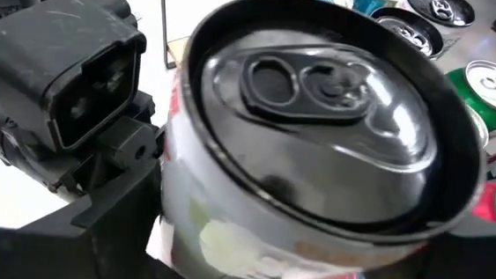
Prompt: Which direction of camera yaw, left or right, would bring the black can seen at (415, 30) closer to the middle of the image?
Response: Right

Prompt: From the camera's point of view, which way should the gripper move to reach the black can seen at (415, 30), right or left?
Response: Right

